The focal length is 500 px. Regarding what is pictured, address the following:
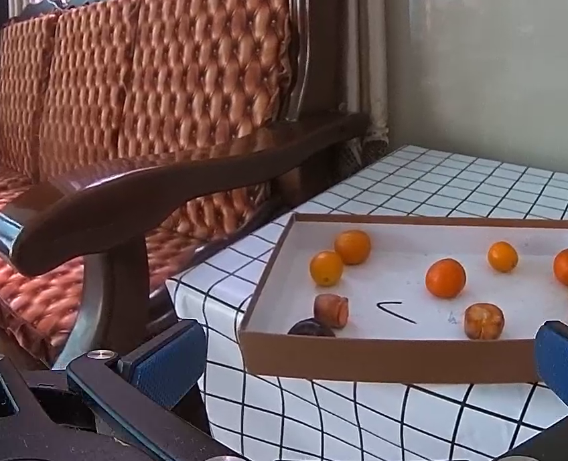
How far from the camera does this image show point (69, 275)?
2.522 feet

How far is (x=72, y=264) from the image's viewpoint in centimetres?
80.0

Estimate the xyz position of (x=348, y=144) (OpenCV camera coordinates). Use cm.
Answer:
(12.5, -16.9, 96.4)

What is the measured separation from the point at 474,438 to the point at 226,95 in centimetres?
74.7

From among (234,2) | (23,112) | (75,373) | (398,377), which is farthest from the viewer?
(23,112)

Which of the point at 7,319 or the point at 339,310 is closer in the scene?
the point at 339,310

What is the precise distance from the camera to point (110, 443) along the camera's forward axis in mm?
68

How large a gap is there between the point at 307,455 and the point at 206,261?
246mm

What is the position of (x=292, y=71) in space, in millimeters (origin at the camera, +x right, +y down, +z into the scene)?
(10, -276, 848)

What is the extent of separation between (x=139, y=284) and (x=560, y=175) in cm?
67.2

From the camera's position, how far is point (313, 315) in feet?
1.478

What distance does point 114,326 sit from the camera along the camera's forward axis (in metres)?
0.600

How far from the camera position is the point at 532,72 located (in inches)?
29.65

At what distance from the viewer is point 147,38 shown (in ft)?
3.545

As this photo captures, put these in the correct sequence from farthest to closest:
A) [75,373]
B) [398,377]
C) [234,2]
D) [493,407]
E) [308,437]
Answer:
[234,2], [308,437], [398,377], [493,407], [75,373]

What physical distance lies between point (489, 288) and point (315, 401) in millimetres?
209

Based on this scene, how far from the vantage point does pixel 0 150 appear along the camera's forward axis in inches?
67.43

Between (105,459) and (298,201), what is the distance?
0.807 meters

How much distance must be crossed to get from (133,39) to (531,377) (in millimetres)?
1120

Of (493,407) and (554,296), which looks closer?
(493,407)

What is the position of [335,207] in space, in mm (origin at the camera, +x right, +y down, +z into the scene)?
(71, -31, 690)

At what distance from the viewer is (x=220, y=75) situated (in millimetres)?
922

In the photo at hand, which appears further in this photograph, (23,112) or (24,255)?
(23,112)
